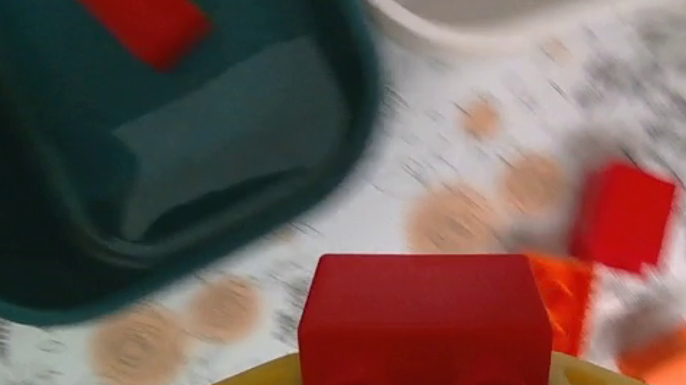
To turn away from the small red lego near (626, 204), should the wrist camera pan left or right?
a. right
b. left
b

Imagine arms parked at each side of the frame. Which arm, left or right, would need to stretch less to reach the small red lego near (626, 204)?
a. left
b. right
b

